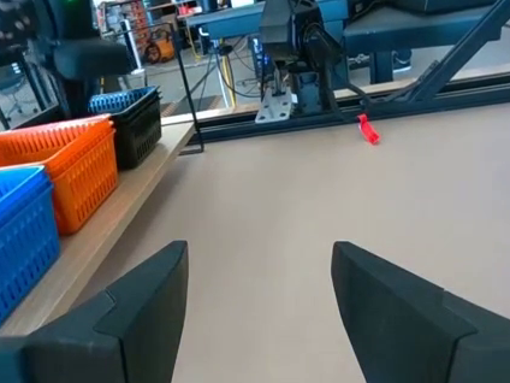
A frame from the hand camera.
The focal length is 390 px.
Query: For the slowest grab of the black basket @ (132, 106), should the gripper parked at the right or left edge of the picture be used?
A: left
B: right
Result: B
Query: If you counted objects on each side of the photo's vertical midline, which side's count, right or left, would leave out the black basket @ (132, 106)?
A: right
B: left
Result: A
